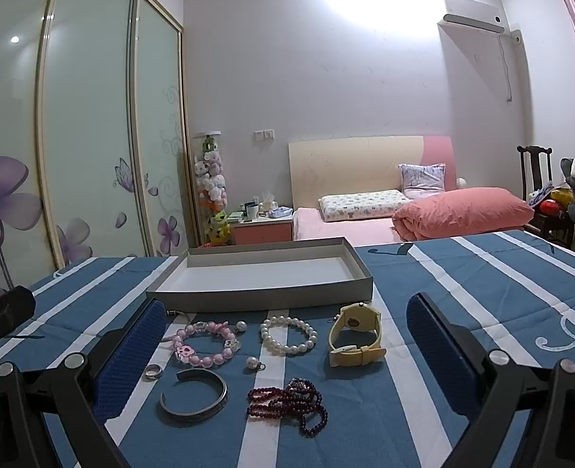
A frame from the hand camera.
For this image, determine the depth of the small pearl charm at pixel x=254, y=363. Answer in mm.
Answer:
274
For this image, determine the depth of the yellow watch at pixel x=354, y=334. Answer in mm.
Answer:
317
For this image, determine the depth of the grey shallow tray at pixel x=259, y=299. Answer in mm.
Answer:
383
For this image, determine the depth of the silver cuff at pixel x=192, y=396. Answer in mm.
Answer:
236
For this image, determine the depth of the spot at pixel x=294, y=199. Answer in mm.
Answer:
2382
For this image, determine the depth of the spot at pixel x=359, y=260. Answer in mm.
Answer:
454
